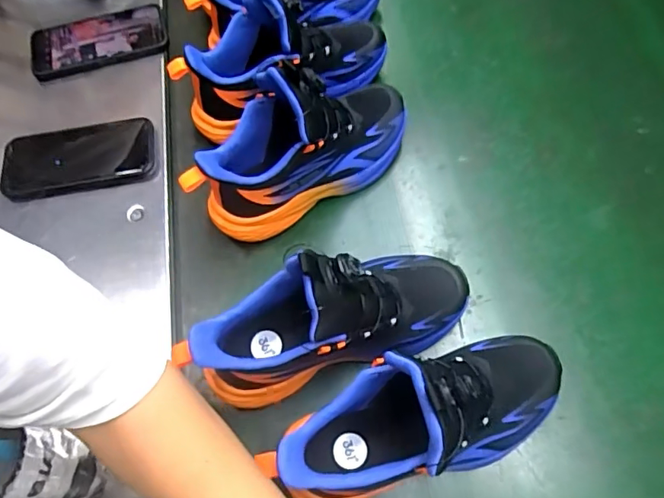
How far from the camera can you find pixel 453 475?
1.479 ft

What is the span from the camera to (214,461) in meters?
0.296

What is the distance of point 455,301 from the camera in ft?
1.499

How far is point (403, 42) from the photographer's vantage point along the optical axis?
674 millimetres

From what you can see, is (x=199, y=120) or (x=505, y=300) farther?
(x=199, y=120)

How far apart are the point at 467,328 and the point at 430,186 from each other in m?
0.167

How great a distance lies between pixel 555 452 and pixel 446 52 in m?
0.481

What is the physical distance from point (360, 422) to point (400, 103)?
0.340 meters

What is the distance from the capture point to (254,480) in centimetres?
30.7

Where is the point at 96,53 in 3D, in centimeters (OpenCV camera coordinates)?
(-30.2, -25.1, 65.6)

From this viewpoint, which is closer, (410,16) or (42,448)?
(42,448)

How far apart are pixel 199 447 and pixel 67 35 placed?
60.0cm

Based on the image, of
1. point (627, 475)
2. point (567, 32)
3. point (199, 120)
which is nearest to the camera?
point (627, 475)

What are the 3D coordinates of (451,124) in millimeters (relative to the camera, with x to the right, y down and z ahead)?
(140, -146, 605)

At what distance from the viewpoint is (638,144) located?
582 mm

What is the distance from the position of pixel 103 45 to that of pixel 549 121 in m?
0.556

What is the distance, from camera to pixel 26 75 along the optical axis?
0.765m

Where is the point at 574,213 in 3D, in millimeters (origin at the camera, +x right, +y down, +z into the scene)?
(250, -37, 534)

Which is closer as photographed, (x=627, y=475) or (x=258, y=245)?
(x=627, y=475)

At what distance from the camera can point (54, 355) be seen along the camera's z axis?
25.3 cm

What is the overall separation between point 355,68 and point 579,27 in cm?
32.3

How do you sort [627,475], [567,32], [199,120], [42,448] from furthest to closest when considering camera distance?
[567,32] > [199,120] > [627,475] > [42,448]

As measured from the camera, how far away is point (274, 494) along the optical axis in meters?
0.311
